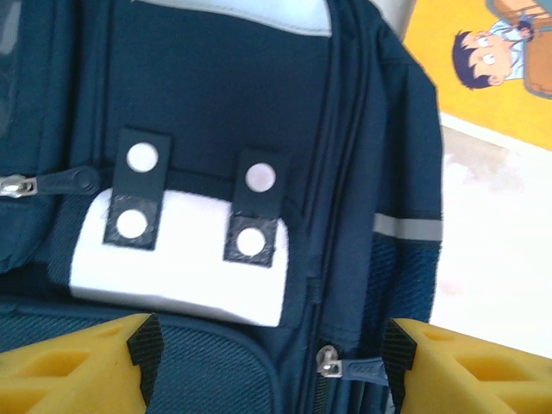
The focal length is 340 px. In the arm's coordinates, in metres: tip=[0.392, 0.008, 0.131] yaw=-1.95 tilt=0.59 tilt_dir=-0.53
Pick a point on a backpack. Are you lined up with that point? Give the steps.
Backpack: at (216, 113)
Where the gripper would land: (257, 296)
Error right in the picture: about -0.021 m
Error up in the picture: about 0.092 m
Picture right, in the arm's axes = (cos(yaw), sin(yaw)) = (cos(-1.95), sin(-1.95)) = (-0.370, -0.929)
Picture up, in the arm's axes = (-sin(yaw), cos(yaw)) = (0.929, -0.370)
Move = error right * picture right + error up * picture up = -0.021 * (-0.370, -0.929) + 0.092 * (0.929, -0.370) = (0.093, -0.015) m
Target = tip + move = (0.392, 0.008) + (0.093, -0.015) = (0.485, -0.007) m
Distance to move = sqrt(0.093^2 + (-0.015)^2) = 0.094 m
Lined up (within 0.02 m)? 0.094 >= 0.02, so no
